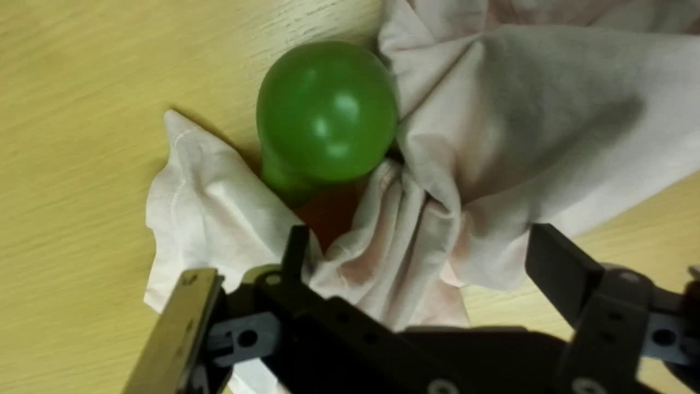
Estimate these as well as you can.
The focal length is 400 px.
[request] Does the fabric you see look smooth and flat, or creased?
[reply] The fabric is creased, with bunched folds running through it.
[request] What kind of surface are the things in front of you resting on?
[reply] They are resting on a light yellowish surface that looks like wood.
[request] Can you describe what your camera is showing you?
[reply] I see a glossy green object with a rounded end, lying beside and partly against a crumpled pale pinkish cloth. Both are on a light, wood-like surface. The dark parts of a gripper show along the bottom of the view.
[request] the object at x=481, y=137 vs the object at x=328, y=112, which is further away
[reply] the object at x=481, y=137
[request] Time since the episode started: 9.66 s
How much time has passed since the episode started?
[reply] 9.66 seconds have passed since the episode started.
